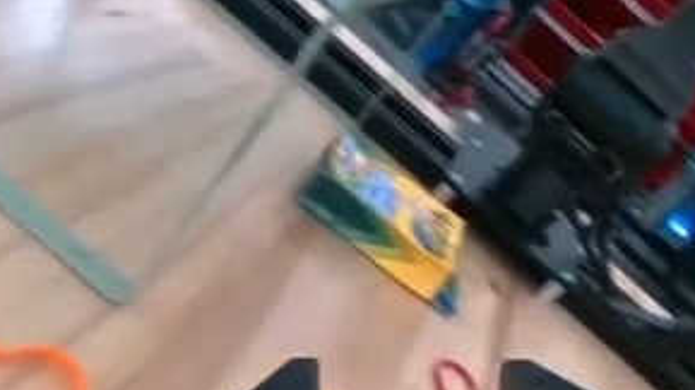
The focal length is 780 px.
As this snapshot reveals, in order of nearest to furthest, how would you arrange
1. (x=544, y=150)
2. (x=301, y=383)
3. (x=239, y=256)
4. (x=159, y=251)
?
(x=301, y=383)
(x=159, y=251)
(x=239, y=256)
(x=544, y=150)

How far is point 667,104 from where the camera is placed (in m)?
0.541

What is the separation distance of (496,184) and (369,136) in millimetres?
103

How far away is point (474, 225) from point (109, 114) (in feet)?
0.966

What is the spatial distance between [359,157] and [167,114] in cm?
12.1

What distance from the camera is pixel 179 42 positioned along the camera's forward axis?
0.503 meters

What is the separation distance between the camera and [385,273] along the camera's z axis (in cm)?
44.7

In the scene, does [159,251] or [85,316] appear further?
[159,251]

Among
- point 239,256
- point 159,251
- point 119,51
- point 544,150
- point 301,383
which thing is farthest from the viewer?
point 544,150

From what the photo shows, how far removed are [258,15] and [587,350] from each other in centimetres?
34.5

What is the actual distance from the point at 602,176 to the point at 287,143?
23.0 cm

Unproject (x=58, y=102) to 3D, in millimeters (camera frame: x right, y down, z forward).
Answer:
(-136, -43, 369)

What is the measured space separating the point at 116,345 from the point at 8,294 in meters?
0.041

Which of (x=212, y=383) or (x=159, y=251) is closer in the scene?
(x=212, y=383)

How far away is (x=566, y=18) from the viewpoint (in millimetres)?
3704

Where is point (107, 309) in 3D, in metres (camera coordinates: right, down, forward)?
(-0.090, 0.043, 0.287)

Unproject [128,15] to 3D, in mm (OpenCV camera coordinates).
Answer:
(-134, -109, 487)

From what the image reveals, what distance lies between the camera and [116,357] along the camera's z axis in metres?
0.272

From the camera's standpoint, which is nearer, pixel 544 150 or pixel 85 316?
pixel 85 316

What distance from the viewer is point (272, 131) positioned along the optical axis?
1.609 feet

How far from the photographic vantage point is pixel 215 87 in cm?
48.8

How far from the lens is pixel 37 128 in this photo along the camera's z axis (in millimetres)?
344

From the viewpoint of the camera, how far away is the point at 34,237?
29.2 centimetres
